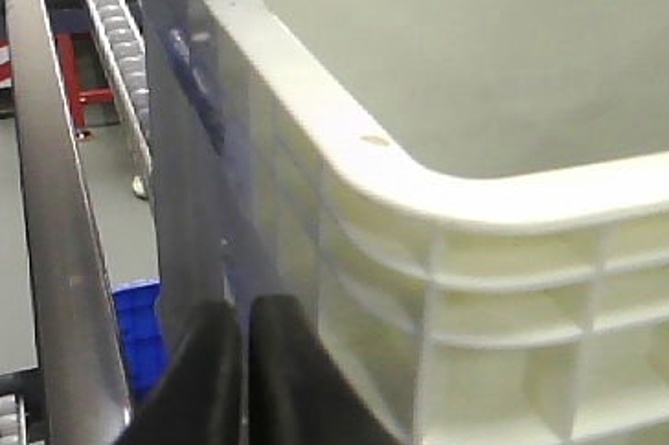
| the metal rail seen at 78,346 lateral side | Left |
| L/R of the bin seen at 532,140 w.r.t. gripper | Right |
